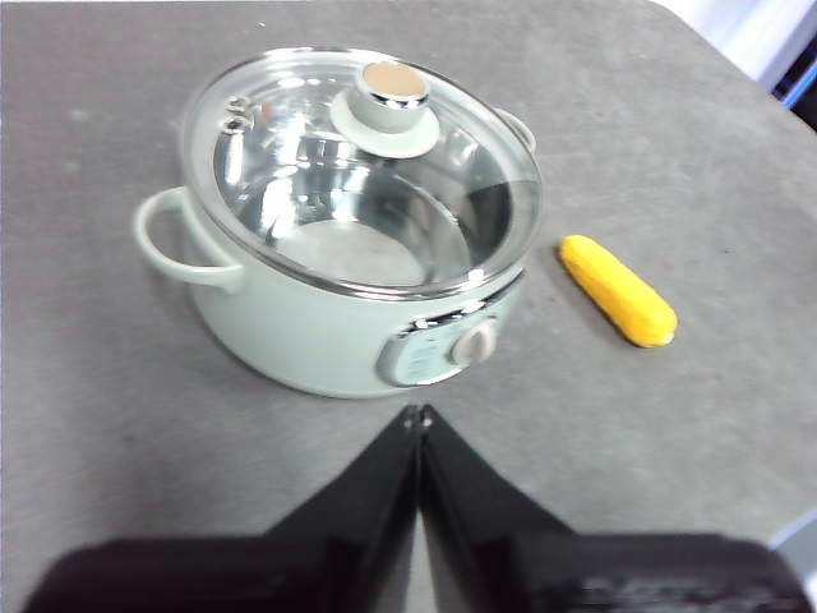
Test: the pot width greater than 12 cm? Reply YES or NO. YES
What is the true length of the knob at <475, 345>, not its size in pixels, in cm? No need to be exact. Digits only. 4
Say how far the knob at <475, 345> is from the pot at <359, 207>. [cm] No need to be exact. Digits only. 19
